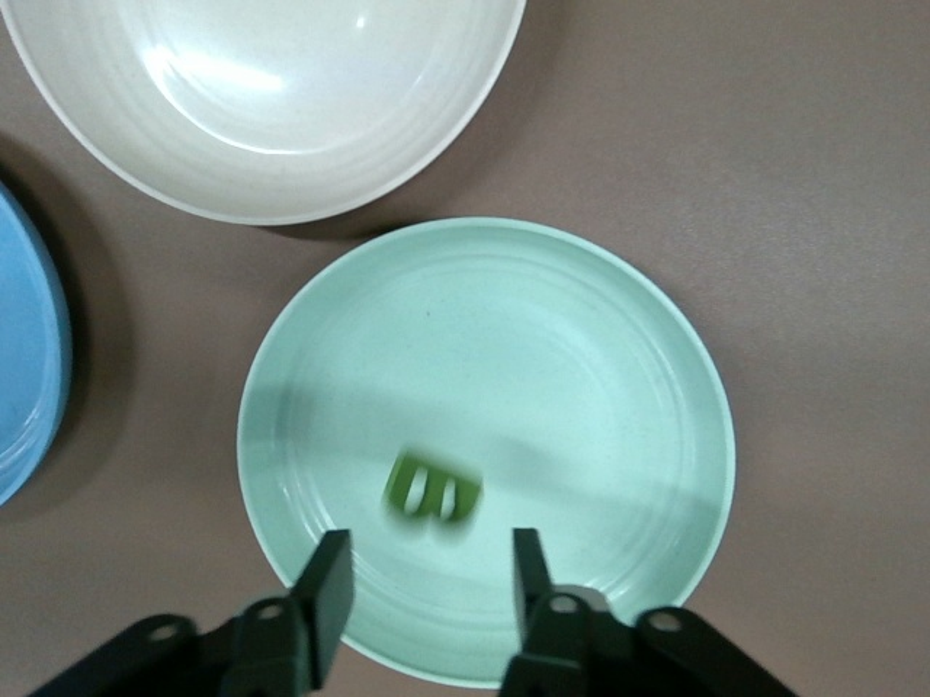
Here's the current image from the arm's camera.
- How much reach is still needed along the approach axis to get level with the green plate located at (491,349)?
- Still 7.8cm.
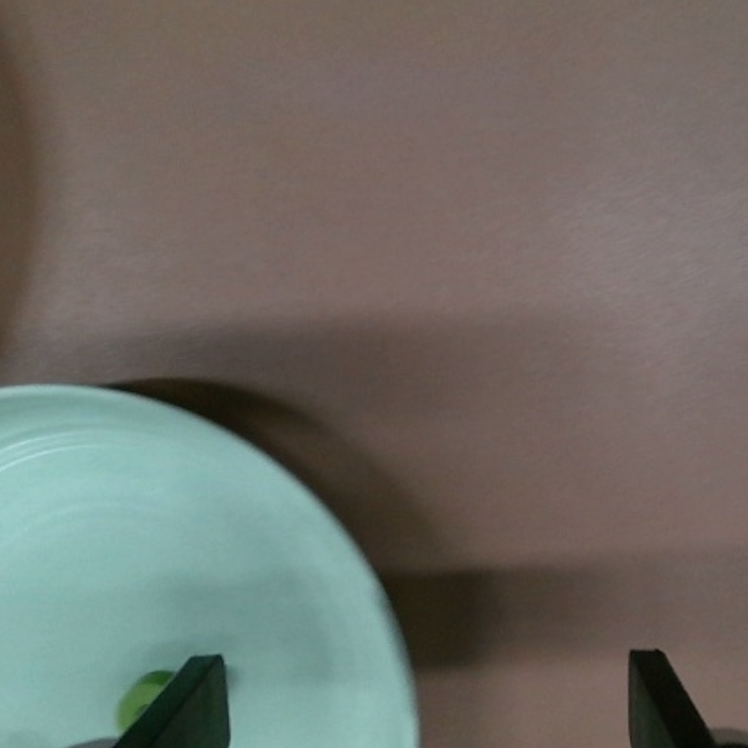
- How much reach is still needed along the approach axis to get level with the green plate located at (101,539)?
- Still 5.0cm.
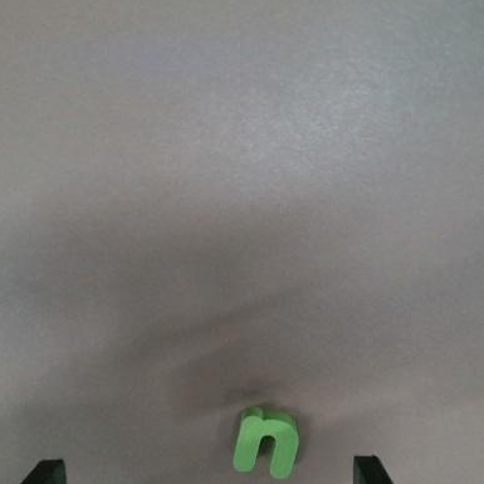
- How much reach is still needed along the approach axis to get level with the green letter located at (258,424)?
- Still 2.4cm.
